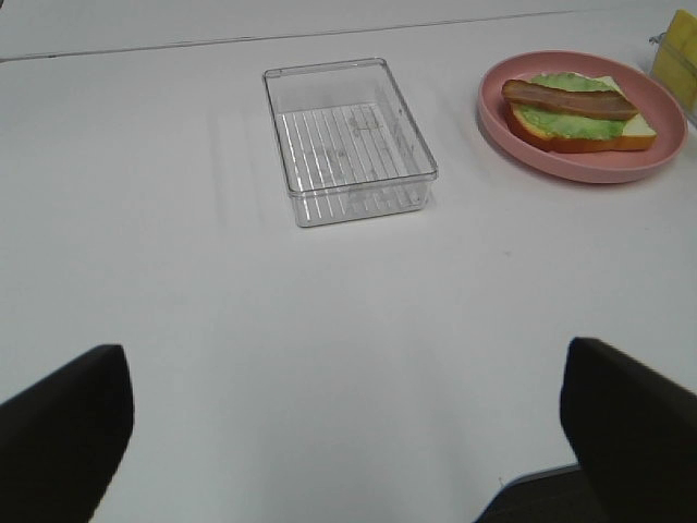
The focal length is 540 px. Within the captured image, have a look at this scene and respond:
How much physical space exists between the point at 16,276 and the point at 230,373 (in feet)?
0.667

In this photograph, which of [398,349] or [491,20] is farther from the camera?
[491,20]

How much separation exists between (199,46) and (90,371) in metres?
0.646

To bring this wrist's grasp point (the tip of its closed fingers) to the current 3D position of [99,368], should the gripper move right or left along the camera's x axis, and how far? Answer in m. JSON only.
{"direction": "left", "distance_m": 0.048}

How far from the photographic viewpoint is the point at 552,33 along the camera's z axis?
710mm

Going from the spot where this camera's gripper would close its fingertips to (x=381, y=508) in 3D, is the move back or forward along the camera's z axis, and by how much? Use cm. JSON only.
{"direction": "forward", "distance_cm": 20.5}

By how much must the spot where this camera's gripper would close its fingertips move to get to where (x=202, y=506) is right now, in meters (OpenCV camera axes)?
(-0.087, 0.130, 0.205)

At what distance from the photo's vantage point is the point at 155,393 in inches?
14.71

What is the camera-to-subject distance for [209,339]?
15.86 inches

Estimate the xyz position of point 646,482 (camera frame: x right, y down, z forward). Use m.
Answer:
(0.051, 0.042, 0.093)

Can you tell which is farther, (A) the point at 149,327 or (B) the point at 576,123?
(B) the point at 576,123

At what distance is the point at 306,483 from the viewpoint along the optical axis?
1.099ft

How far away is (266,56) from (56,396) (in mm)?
628

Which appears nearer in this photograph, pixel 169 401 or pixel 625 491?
pixel 625 491

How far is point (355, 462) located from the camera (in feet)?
1.126

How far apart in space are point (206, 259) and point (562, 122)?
0.367 metres

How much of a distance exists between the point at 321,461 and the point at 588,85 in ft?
1.531

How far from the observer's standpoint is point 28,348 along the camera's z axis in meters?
0.396

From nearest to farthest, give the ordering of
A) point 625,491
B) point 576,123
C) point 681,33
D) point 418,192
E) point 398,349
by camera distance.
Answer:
point 625,491 → point 398,349 → point 418,192 → point 576,123 → point 681,33

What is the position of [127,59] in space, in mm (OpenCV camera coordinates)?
(-263, -215, 654)

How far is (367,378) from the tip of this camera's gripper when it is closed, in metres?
0.271

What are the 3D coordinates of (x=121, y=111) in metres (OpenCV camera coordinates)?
(-0.244, -0.137, 0.587)

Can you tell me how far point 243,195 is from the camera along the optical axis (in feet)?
1.659

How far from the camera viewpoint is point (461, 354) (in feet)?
1.298

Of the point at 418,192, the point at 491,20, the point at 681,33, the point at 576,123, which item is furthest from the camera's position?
the point at 491,20

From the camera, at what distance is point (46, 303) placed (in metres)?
0.423

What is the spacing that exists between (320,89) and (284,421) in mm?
365
